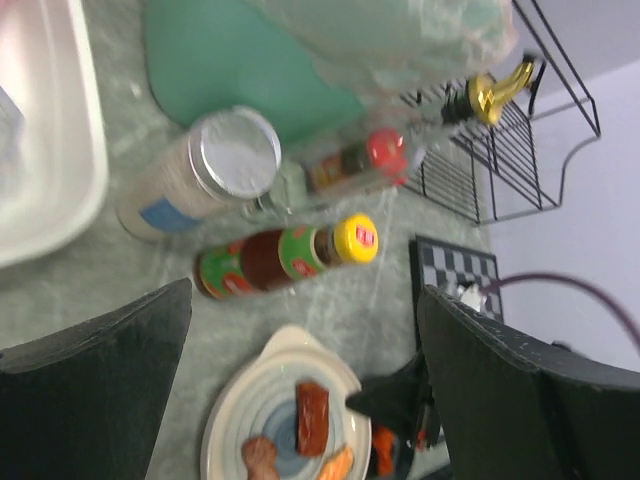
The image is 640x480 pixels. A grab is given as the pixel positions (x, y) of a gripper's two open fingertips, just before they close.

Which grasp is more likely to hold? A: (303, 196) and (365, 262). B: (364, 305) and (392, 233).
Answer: A

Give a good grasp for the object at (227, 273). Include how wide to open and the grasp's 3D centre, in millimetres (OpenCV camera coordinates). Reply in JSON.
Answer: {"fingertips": [[314, 208], [332, 286]], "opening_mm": 55, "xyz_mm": [3, 3, 269]}

